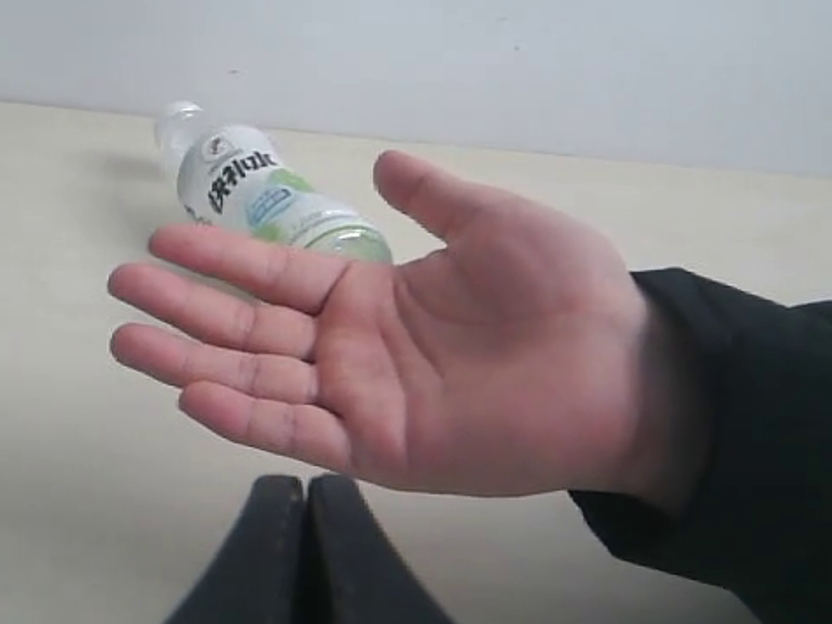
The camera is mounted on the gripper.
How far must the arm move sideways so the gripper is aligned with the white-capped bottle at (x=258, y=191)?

Left by 1.9 cm.

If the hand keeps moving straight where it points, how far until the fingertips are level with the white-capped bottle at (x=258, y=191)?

31.9 cm.

